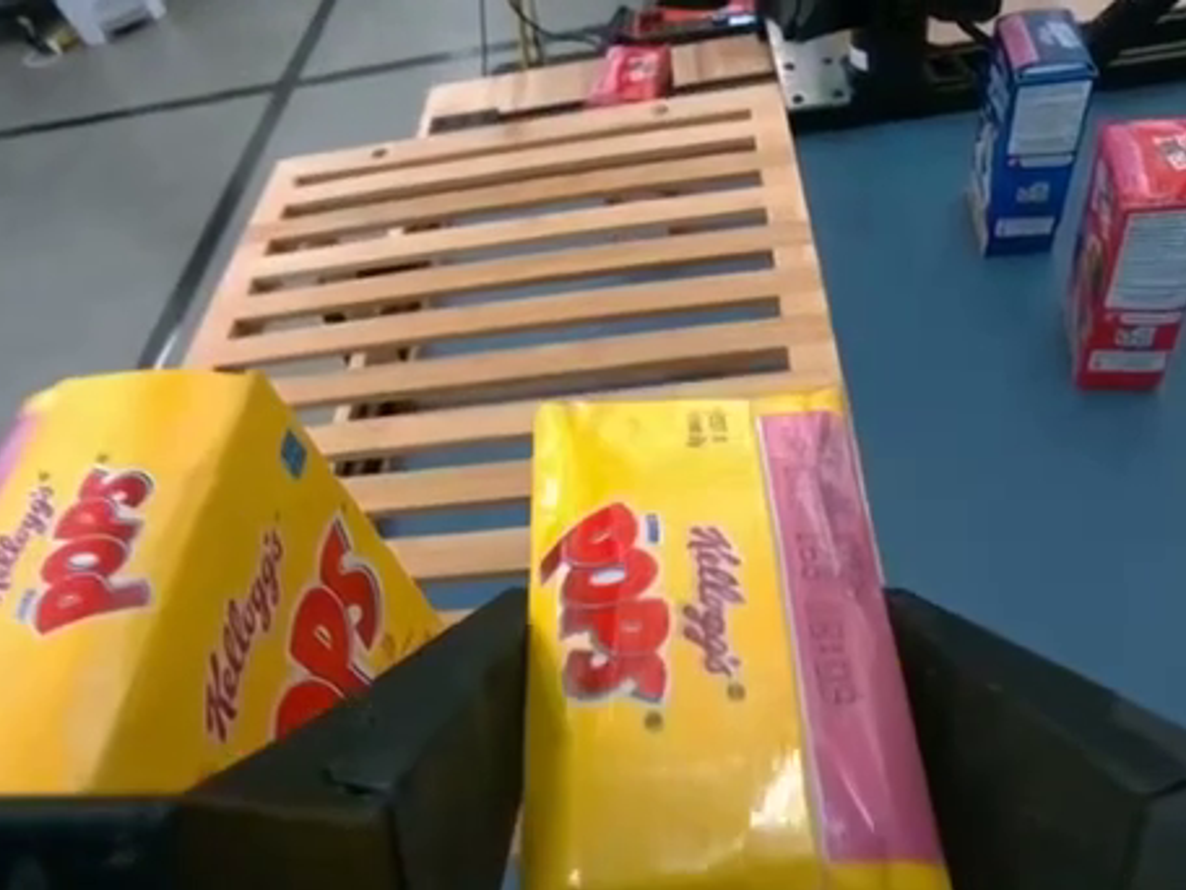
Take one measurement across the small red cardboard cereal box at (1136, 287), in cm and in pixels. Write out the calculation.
Actual size ~ 13.3 cm
Opposite edges: (1115, 388), (1172, 121)
Apparent size = sqrt((1172 - 1115)**2 + (388 - 121)**2) = 273 px
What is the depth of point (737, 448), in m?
0.103
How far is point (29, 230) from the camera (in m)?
2.512
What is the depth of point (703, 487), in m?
0.100
